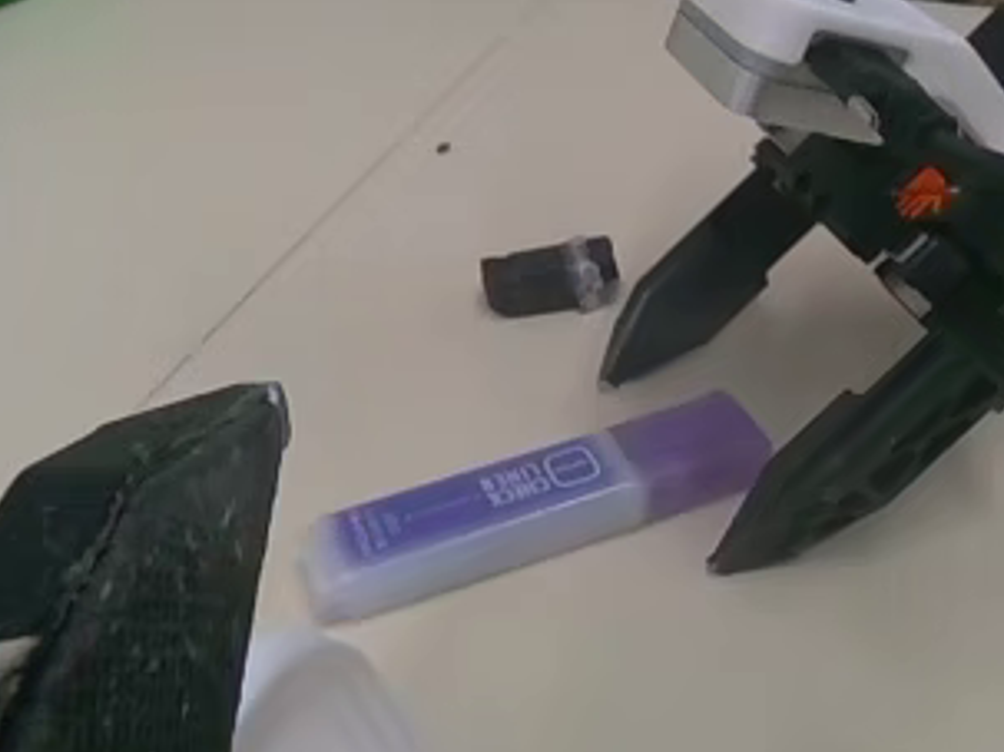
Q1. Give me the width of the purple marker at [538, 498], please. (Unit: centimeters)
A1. 2.5 centimeters.

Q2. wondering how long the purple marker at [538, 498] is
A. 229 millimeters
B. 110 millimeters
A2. B

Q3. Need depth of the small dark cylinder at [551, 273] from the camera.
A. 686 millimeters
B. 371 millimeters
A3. B

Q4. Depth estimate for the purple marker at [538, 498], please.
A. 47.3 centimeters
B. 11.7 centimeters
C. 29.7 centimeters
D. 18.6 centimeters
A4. C

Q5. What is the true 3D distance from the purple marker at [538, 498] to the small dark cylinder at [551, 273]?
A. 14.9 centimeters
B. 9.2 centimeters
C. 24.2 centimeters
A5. B

